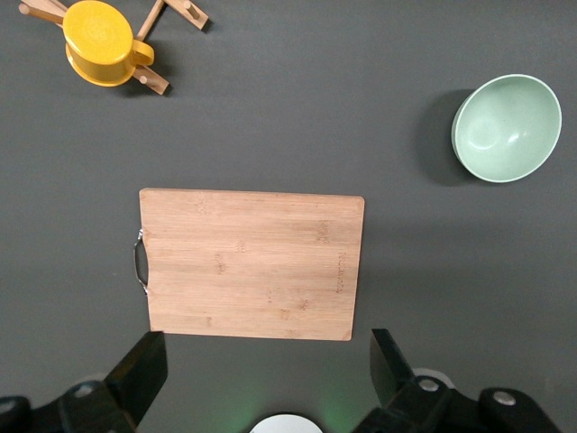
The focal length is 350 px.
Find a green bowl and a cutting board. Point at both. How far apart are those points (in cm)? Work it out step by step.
Green bowl: pixel (506, 133), depth: about 48.6 cm
Cutting board: pixel (245, 263), depth: about 53.8 cm
Difference in the image plane: about 41.7 cm
Depth difference = 53.8 - 48.6 = 5.2 cm
Distance = sqrt(difference in the image plane^2 + depth difference^2) = sqrt(41.7^2 + 5.2^2) = 42.0 cm
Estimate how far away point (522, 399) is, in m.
0.095
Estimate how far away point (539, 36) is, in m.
0.465
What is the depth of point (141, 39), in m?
0.462
